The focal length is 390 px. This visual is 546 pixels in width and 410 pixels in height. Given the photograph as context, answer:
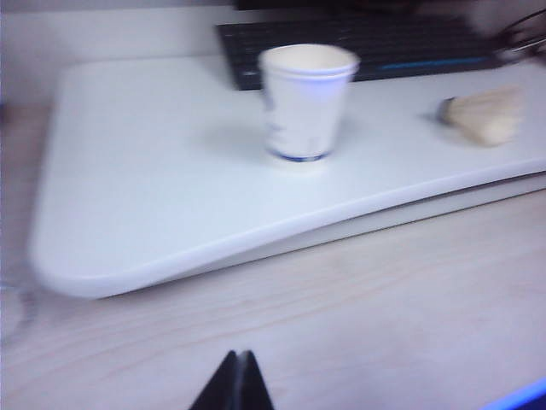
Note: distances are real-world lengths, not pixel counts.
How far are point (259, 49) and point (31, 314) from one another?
422 mm

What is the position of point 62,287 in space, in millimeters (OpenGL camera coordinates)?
(-132, -49, -236)

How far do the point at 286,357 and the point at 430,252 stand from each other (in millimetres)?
169

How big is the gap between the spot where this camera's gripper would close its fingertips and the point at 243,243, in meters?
0.18

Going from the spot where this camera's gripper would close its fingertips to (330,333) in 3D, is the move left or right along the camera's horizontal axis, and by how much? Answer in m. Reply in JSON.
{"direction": "right", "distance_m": 0.045}

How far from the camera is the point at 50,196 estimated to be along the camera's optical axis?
299 millimetres

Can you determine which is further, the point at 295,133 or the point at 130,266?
the point at 295,133

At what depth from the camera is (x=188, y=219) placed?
0.928 ft

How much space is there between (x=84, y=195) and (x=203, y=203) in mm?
92

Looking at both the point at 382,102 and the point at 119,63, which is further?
the point at 119,63

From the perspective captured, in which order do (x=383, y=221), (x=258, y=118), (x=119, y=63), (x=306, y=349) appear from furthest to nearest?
(x=119, y=63) > (x=258, y=118) > (x=383, y=221) > (x=306, y=349)

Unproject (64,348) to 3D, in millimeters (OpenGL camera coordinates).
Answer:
(-141, -93, -254)

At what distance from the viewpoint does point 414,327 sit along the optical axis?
0.920 feet

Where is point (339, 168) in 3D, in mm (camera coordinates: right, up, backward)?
(54, 34, -349)

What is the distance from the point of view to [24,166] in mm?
441

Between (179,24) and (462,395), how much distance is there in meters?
0.59

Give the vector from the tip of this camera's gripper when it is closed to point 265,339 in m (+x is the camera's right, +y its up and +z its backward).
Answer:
(-0.001, -0.053, -0.171)

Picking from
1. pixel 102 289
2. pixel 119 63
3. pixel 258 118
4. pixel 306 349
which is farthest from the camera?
pixel 119 63

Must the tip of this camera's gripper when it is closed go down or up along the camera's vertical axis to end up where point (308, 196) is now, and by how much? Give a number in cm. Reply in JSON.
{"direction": "up", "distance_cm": 4.6}

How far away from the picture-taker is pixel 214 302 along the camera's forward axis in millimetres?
290

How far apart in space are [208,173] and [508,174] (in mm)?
284

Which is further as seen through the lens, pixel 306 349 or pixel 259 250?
pixel 259 250

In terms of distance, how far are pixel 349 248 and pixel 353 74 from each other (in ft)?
0.96

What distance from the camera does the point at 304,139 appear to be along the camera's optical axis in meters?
0.32

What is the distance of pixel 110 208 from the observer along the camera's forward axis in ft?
0.95

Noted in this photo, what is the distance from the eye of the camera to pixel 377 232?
0.37 m

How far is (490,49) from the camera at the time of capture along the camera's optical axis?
2.036ft
